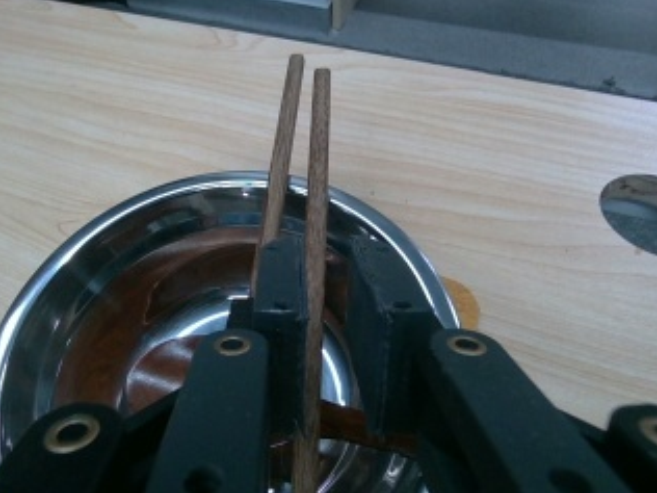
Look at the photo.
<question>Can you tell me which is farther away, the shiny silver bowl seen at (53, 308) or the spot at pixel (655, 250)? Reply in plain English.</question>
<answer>Between the shiny silver bowl seen at (53, 308) and the spot at pixel (655, 250), the more distant from the lens is the spot at pixel (655, 250).</answer>
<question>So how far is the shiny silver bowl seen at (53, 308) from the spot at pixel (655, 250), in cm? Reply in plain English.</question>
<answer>Taking depth into account, the shiny silver bowl seen at (53, 308) and the spot at pixel (655, 250) are 24.2 centimetres apart.</answer>
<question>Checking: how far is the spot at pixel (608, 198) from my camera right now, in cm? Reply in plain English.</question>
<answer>The camera is separated from the spot at pixel (608, 198) by 24.1 centimetres.</answer>
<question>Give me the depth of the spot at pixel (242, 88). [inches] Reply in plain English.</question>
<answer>The spot at pixel (242, 88) has a depth from the camera of 10.8 inches.</answer>
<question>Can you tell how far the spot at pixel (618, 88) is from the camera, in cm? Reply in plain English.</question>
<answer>The depth of the spot at pixel (618, 88) is 123.4 centimetres.</answer>
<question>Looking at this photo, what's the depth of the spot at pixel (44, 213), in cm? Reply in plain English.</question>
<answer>From where the picture was taken, the spot at pixel (44, 213) is about 21.6 centimetres away.</answer>
